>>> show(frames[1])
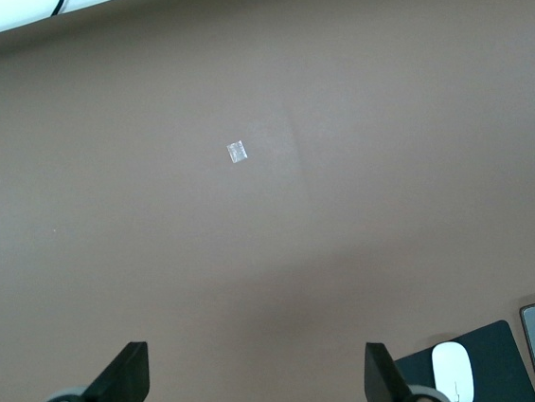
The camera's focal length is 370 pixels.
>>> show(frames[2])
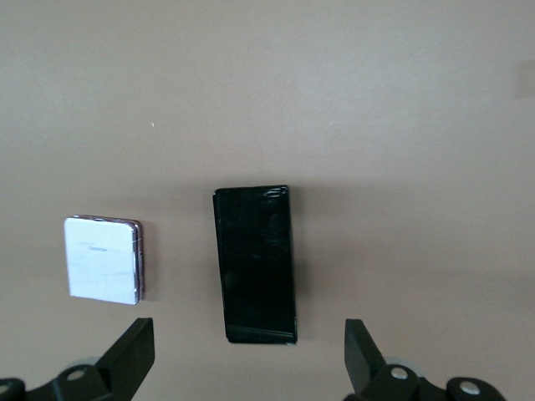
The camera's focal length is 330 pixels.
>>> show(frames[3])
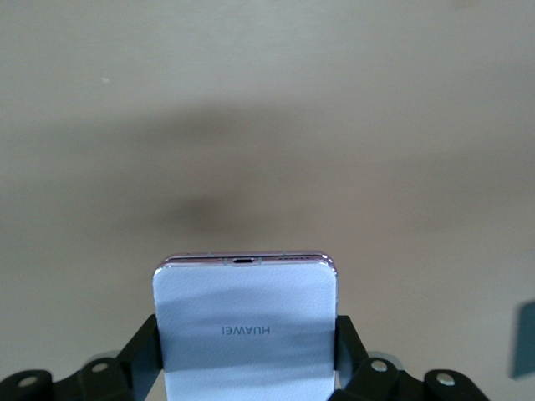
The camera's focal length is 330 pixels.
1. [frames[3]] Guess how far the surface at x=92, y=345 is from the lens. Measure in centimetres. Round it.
37
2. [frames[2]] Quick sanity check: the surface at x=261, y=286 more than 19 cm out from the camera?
yes
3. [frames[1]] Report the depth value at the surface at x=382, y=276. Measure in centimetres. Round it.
58
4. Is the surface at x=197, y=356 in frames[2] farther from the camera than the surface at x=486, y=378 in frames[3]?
no
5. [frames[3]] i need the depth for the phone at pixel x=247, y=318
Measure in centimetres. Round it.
13
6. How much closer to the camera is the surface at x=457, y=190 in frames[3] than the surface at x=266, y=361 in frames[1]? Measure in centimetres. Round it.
23
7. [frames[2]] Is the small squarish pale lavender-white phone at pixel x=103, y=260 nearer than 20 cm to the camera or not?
no
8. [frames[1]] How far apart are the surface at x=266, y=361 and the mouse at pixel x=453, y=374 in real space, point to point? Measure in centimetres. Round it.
30
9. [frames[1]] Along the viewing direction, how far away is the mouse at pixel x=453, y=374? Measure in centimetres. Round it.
56
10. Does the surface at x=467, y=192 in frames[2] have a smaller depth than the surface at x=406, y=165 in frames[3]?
yes
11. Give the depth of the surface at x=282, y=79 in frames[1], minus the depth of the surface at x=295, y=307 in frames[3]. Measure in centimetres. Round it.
45
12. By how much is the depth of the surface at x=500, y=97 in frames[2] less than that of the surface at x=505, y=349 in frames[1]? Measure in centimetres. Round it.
30
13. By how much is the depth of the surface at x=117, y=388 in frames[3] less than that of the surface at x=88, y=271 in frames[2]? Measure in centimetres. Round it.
23
